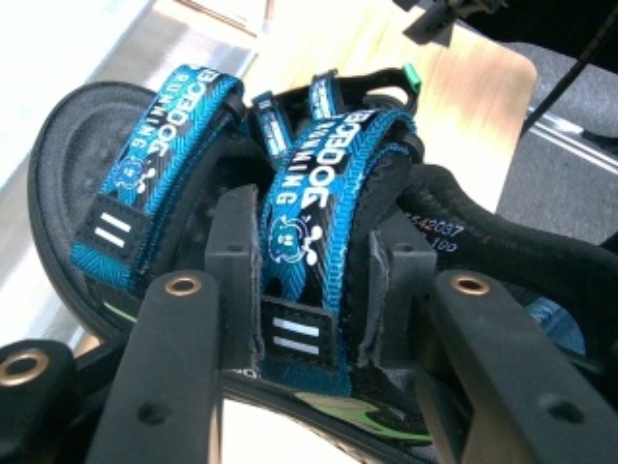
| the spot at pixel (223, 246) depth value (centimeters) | 8 |
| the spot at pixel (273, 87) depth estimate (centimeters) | 42 |
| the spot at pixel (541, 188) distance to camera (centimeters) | 125 |
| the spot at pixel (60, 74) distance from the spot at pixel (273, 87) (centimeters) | 20 |
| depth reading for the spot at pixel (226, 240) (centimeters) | 8 |
